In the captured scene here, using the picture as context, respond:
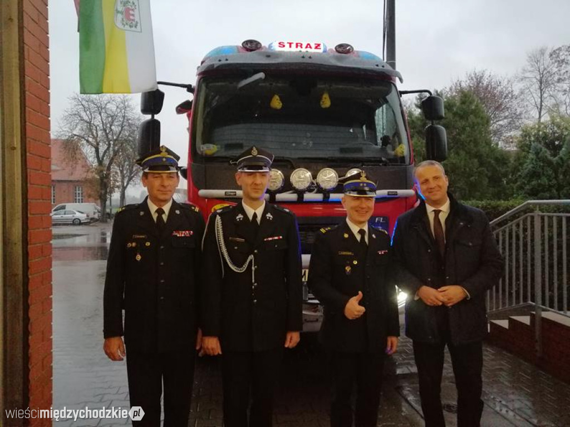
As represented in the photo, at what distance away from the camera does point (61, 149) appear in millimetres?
47750

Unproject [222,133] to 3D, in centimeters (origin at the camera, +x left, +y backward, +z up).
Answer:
(59, -453, 76)

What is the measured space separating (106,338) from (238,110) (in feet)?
8.32

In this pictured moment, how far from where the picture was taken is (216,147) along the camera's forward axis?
445 centimetres

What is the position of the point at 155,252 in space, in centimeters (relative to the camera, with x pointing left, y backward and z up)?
(79, -292, -24)

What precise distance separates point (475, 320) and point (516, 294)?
3140 millimetres

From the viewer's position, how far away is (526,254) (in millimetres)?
5336

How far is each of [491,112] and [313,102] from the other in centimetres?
3288

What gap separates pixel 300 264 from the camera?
3.06 metres

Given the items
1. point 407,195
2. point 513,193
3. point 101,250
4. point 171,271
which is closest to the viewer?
point 171,271

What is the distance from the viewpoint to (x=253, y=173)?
295 centimetres

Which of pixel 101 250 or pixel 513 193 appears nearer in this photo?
pixel 513 193

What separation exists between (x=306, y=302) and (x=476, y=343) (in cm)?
143

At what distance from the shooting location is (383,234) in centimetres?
320

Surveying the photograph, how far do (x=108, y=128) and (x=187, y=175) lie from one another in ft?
149

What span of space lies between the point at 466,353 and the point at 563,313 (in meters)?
2.18

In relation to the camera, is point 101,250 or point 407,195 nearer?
point 407,195

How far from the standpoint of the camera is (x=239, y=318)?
2912 millimetres

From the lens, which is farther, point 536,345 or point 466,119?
point 466,119

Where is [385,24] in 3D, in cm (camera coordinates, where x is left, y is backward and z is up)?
(-187, -885, 353)

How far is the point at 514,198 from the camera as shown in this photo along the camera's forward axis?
12.2 metres

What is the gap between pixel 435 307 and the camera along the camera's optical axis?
3115 mm

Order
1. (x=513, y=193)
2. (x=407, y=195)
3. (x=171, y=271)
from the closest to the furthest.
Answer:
(x=171, y=271) < (x=407, y=195) < (x=513, y=193)
